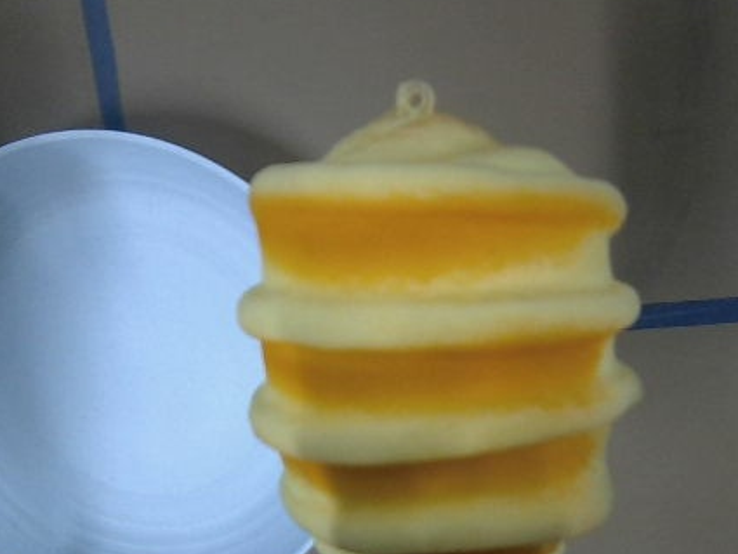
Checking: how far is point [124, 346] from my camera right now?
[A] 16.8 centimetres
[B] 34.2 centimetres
[B]
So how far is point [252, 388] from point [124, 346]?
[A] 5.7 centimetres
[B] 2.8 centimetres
[A]
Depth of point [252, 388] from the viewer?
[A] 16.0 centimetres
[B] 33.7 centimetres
[B]
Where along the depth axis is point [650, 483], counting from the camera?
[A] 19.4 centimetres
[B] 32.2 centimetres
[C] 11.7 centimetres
[B]
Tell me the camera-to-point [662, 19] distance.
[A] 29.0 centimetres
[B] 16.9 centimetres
[A]
